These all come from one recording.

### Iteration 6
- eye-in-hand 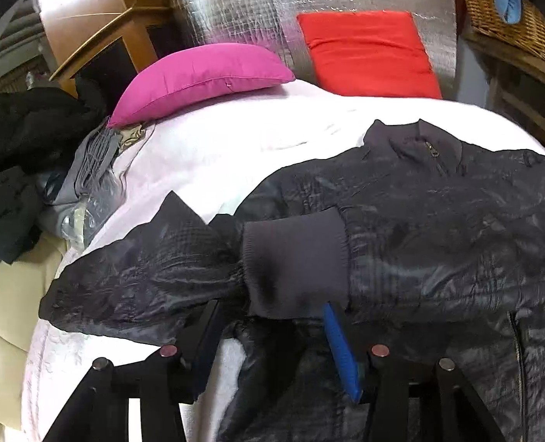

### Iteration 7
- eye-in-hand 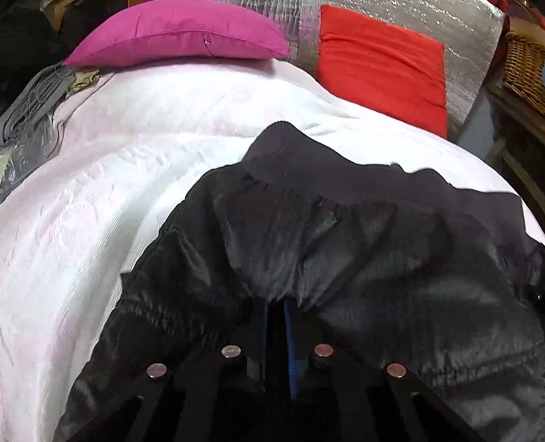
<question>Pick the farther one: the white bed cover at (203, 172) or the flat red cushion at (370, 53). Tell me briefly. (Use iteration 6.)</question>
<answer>The flat red cushion, by depth.</answer>

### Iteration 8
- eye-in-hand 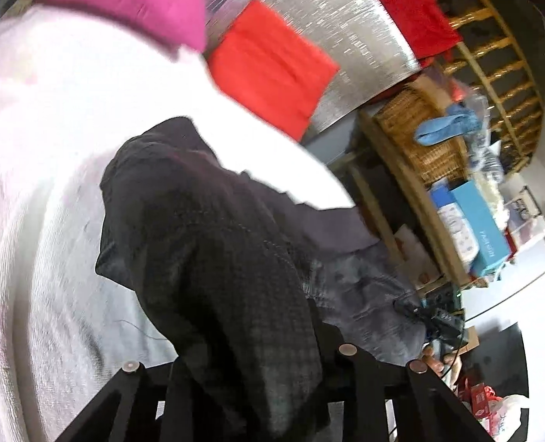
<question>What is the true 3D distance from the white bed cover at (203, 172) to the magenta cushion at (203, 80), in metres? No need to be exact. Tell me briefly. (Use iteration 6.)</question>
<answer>Around 0.18 meters.</answer>
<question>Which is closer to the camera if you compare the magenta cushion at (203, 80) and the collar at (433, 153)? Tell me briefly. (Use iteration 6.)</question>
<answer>The nearer one is the collar.</answer>
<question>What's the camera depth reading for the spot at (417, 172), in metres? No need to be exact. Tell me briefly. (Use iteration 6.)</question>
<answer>It's about 0.25 meters away.</answer>
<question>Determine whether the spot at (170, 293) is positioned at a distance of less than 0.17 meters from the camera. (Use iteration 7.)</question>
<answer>yes</answer>
